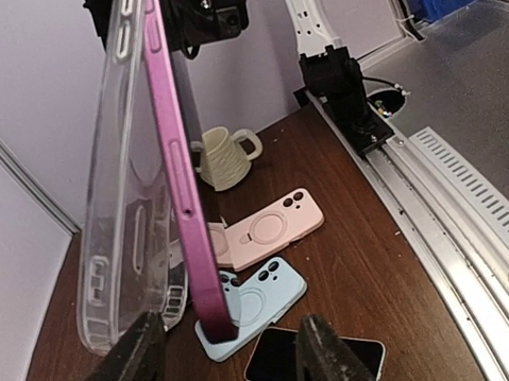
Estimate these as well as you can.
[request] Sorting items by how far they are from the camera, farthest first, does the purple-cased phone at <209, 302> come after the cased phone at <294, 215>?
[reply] yes
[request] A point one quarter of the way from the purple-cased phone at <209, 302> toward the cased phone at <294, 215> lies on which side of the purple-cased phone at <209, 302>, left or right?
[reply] right
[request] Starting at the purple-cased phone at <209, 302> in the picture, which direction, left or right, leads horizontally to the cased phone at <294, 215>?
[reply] right
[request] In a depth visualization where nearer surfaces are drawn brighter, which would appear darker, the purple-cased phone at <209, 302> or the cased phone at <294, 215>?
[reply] the cased phone
